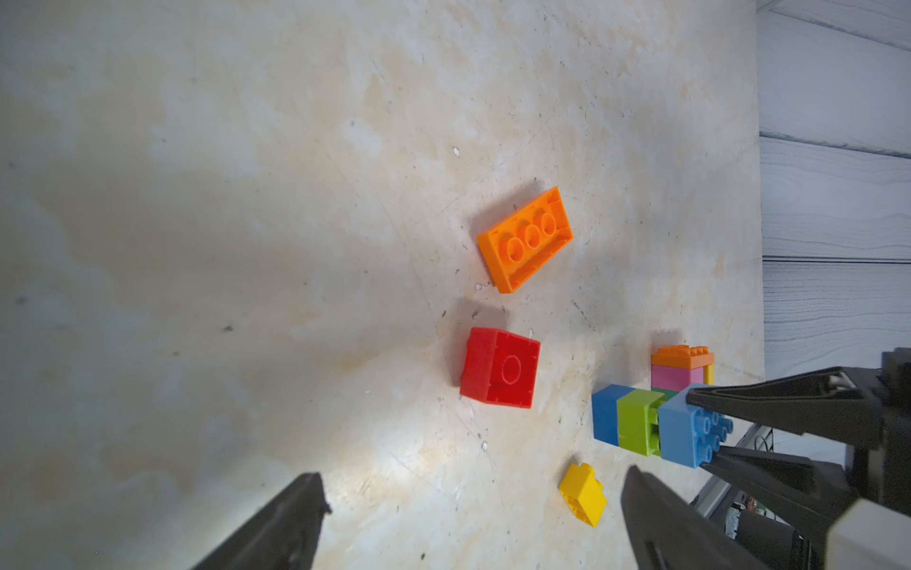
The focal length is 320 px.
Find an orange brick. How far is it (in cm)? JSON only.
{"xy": [520, 244], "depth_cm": 16.8}
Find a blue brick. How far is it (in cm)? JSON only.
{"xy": [694, 430], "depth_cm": 18.5}
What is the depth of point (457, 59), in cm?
15.9
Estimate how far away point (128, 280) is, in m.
0.089
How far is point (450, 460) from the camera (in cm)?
15.5
